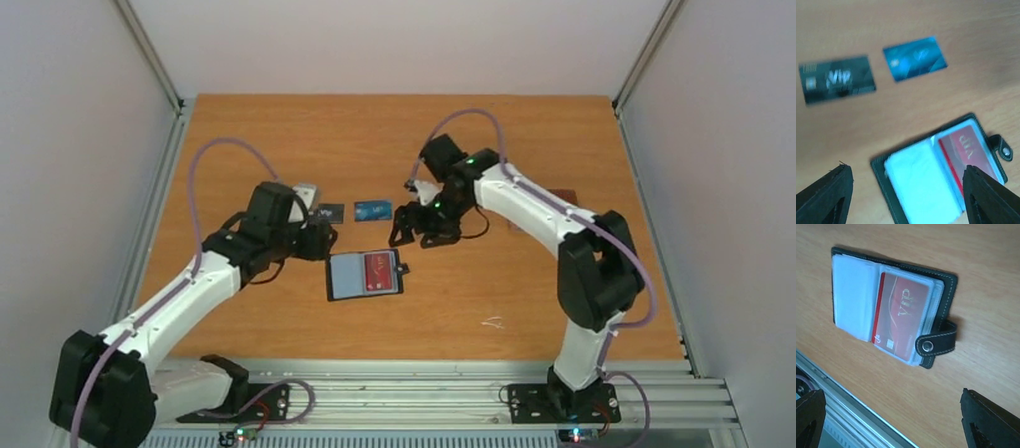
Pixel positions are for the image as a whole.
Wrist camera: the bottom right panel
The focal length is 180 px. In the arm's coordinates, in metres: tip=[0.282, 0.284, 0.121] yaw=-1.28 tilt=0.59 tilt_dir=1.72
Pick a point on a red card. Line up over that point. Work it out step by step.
Red card: pixel (902, 315)
Going straight down, the gripper lands at: (948, 342)
Error right in the picture ≈ -0.052 m
Error up in the picture ≈ 0.015 m
Picture right, in the arm's axes = (cos(yaw), sin(yaw)) = (cos(-1.28), sin(-1.28)) = (0.287, -0.958)
Picture up, in the arm's axes = (-sin(yaw), cos(yaw)) = (0.958, 0.287)
Move = error right × picture right + error up × picture up = -0.052 × (0.287, -0.958) + 0.015 × (0.958, 0.287) = (-0.001, 0.054) m
New position = tip + move = (0.282, 0.284) + (-0.001, 0.054) = (0.281, 0.338) m
Length of the move = √((-0.001)² + 0.054²) = 0.054 m
Lined up already (within 0.02 m)? 0.054 ≥ 0.02, so no
